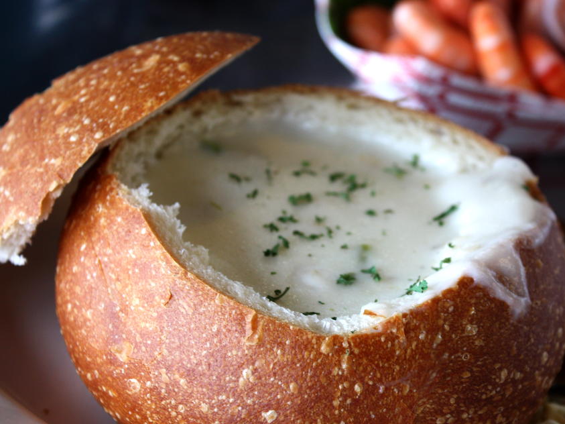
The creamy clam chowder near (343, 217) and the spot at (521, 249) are 49 millimeters apart.
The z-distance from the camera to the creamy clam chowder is 275 millimeters.
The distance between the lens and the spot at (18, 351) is 268 millimeters.
